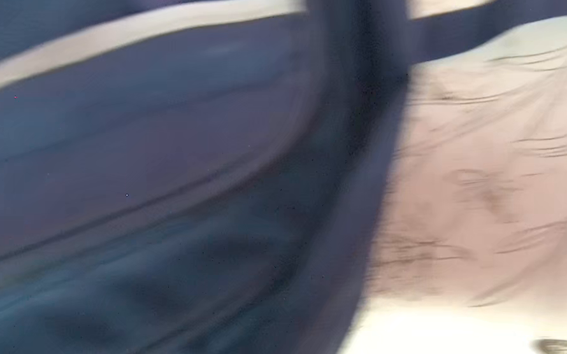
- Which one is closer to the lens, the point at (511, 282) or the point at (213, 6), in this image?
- The point at (213, 6).
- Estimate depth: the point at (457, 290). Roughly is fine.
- 0.23 meters.
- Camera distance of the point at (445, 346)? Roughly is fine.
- 0.22 meters.
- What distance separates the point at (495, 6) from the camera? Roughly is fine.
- 0.26 meters.
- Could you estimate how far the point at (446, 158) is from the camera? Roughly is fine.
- 0.24 meters.
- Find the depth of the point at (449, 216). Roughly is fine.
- 0.24 meters.
